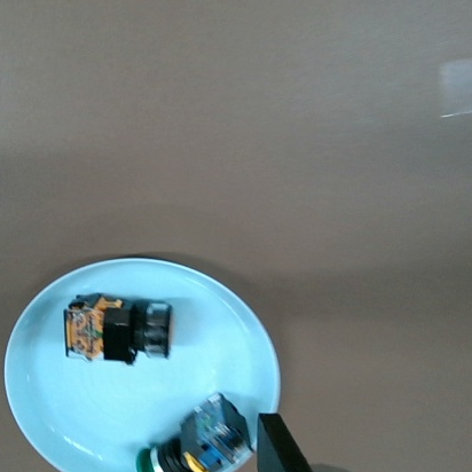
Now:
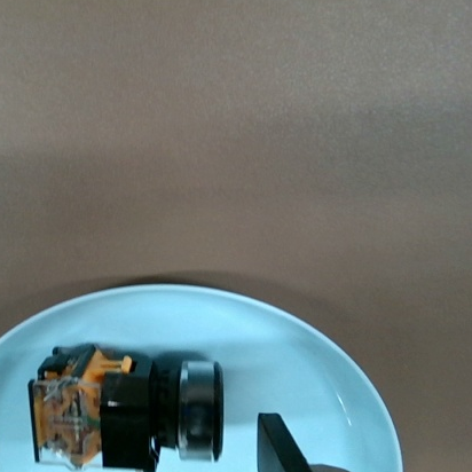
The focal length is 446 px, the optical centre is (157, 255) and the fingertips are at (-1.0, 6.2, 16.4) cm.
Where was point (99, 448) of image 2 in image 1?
[101, 349]
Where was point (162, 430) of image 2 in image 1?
[136, 339]
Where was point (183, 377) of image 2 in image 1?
[150, 312]
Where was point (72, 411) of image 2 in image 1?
[87, 328]
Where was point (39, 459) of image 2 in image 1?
[68, 355]
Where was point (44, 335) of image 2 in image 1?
[71, 286]
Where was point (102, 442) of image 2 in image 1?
[103, 345]
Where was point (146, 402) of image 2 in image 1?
[128, 324]
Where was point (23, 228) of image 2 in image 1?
[60, 224]
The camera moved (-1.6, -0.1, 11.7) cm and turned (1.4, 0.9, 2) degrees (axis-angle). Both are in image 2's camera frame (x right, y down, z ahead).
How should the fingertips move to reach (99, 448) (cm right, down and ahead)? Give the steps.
Same point in image 1: (101, 349)
Lens distortion: small
Corrected for the turn = (101, 349) rotated by (-1.4, -0.9, -2) degrees = (97, 363)
Disparity in y = 363 - 448 = -85 px
Pixels from centre = 363 - 255 = 108 px
Depth = (focal length * move down - pixels from centre * move ahead) / disparity = (446 * (-0.1) - 108 * 11.7) / (-85) = (-44.6 - 1263.6) / (-85) = -1308.2 / (-85) = 15.4 cm
Right of the camera = (x - centre x) * depth / focal length = (99 - 157) * 15.4 / 446 = -2.0 cm
Down from the camera = (y - centre y) * depth / focal length = (448 - 255) * 15.4 / 446 = 6.7 cm
From the fingertips = (right, down, depth) - fingertips = (-2.0, 6.7, 15.4) - (-1.0, 6.2, 16.4) = (-1.0, 0.5, -1.0) cm
Is that point where the fingertips would close? yes
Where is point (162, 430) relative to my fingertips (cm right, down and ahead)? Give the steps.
Same point in image 1: (136, 339)
Lens distortion: small
Corrected for the turn = (136, 339) rotated by (-1.4, -0.9, -2) degrees = (132, 351)
Disparity in y = 351 - 430 = -79 px
Pixels from centre = 351 - 255 = 96 px
Depth = (focal length * move down - pixels from centre * move ahead) / disparity = (446 * (-0.1) - 96 * 11.7) / (-79) = (-44.6 - 1123.2) / (-79) = -1167.8 / (-79) = 14.8 cm
Right of the camera = (x - centre x) * depth / focal length = (162 - 157) * 14.8 / 446 = 0.2 cm
Down from the camera = (y - centre y) * depth / focal length = (430 - 255) * 14.8 / 446 = 5.8 cm
From the fingertips = (right, down, depth) - fingertips = (0.2, 5.8, 14.8) - (-1.0, 6.2, 16.4) = (1.2, -0.4, -1.6) cm
Is that point where the fingertips would close? yes
